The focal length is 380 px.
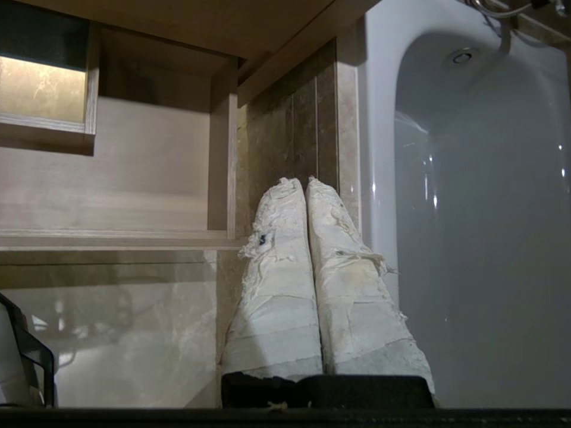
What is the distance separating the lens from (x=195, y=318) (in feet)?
3.435

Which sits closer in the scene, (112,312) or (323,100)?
(323,100)

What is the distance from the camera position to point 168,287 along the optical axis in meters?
1.019

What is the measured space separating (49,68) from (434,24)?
2.398 feet

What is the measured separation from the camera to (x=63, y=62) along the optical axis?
73.1 centimetres

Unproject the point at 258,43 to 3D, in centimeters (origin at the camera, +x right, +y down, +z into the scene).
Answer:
(-4.7, -29.2, 65.5)

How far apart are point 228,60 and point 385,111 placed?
340 mm

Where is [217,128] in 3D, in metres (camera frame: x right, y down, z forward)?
(-0.145, -0.181, 0.807)

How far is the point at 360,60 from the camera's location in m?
0.610

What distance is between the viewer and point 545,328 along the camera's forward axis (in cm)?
96.1

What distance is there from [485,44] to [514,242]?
1.605ft

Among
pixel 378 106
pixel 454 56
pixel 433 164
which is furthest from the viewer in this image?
pixel 433 164

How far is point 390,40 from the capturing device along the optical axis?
631mm

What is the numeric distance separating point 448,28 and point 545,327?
74.7 centimetres

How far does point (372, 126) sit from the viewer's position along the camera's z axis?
59.7 centimetres

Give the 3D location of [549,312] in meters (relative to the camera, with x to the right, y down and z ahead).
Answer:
(0.646, 0.241, 0.956)

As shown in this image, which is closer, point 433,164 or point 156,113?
point 156,113

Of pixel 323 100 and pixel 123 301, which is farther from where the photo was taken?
pixel 123 301

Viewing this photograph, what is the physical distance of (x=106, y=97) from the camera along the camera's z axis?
74.7 centimetres

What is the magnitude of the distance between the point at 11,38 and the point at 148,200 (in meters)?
0.389

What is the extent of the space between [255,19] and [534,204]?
80.0cm

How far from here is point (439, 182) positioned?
1149mm

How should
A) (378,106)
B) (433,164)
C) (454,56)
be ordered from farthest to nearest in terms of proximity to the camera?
(433,164) → (454,56) → (378,106)
